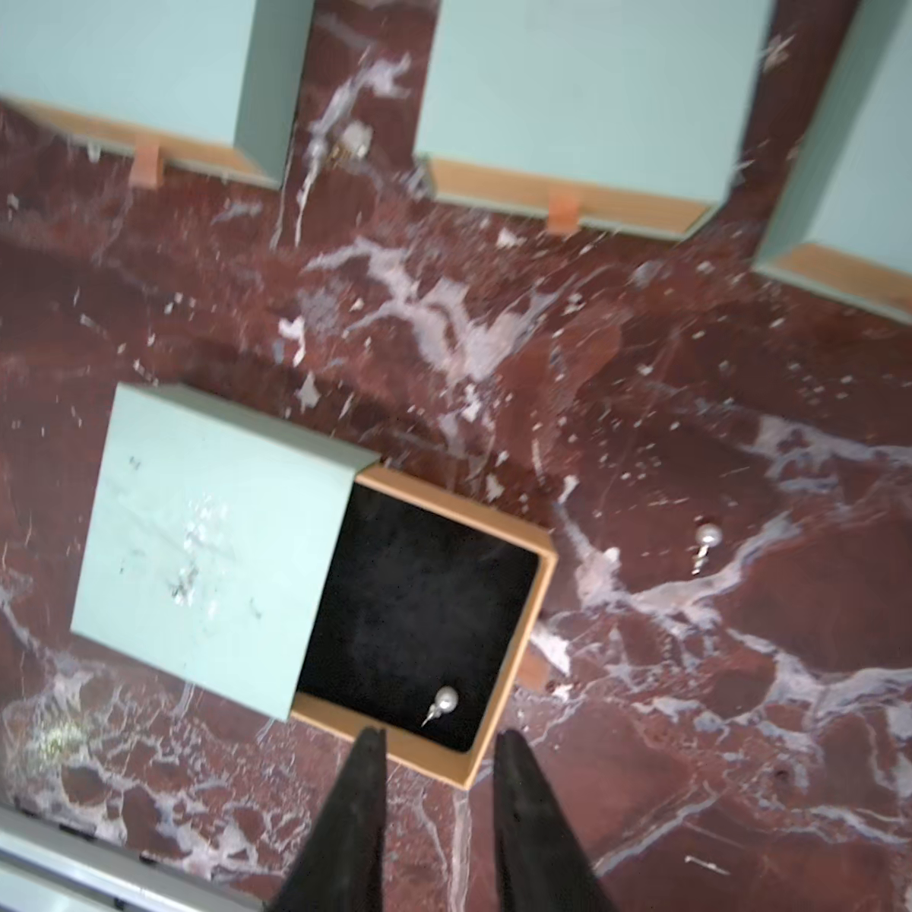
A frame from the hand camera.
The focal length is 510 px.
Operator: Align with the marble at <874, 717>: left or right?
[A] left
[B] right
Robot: B
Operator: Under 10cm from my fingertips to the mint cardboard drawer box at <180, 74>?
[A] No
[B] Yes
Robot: A
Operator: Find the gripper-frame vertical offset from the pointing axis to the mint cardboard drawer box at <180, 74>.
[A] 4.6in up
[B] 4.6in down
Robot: A
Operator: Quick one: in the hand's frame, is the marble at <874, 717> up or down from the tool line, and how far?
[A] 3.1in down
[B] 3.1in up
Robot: A
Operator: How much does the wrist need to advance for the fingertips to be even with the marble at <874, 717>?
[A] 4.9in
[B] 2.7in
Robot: B
